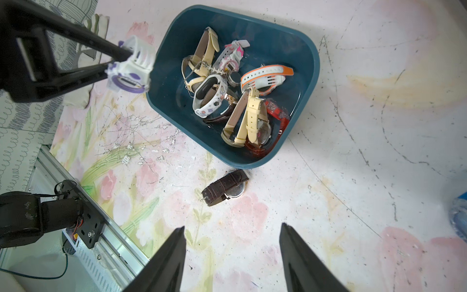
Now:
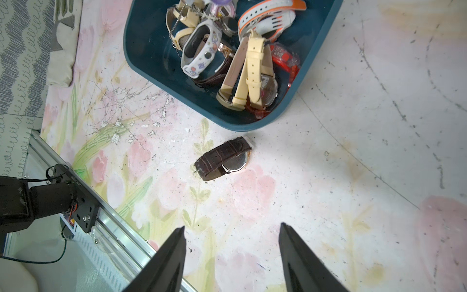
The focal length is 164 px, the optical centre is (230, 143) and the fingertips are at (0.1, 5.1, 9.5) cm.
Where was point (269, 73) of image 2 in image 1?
[264, 119]
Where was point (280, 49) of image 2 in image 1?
[273, 104]
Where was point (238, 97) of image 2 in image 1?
[239, 138]
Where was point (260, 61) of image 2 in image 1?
[257, 115]
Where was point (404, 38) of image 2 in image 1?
[365, 103]
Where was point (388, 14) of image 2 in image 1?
[354, 84]
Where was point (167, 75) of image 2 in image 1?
[178, 110]
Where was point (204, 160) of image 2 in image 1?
[210, 190]
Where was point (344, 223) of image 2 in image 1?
[323, 247]
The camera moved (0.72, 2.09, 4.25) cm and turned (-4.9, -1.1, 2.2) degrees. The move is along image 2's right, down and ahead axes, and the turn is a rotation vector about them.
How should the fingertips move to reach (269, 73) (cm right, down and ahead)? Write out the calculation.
Same point in image 1: (264, 119)
Lens distortion: small, but non-square pixels can throw off triangulation
Estimated depth ≈ 18.1 cm
Right of the camera ≈ 4.3 cm
Down from the camera ≈ -7.1 cm
From the fingertips = (right, down, depth) − fingertips = (4.3, -7.1, 18.1) − (0.1, 5.1, 9.5) = (4.2, -12.2, 8.6) cm
Between the fingers? no
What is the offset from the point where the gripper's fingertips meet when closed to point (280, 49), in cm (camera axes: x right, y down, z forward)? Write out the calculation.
Same point in image 1: (273, 104)
Lens distortion: small
With the camera's turn undone = (273, 104) rotated by (4.9, 1.1, -2.2) degrees = (276, 87)
Parallax in y = 87 − 49 = 38 px
Pixels from centre = 87 − 143 = -56 px
Depth = (focal length × move down − pixels from centre × move ahead) ÷ parallax = (164 × 2.09 − (-56) × 4.25) ÷ 38 = (342.76 − (-238)) ÷ 38 = 580.76 ÷ 38 = 15.3 cm
Right of the camera ≈ 4.6 cm
Down from the camera ≈ -8.2 cm
From the fingertips = (right, down, depth) − fingertips = (4.6, -8.2, 15.3) − (0.1, 5.1, 9.5) = (4.5, -13.3, 5.8) cm
Between the fingers? no
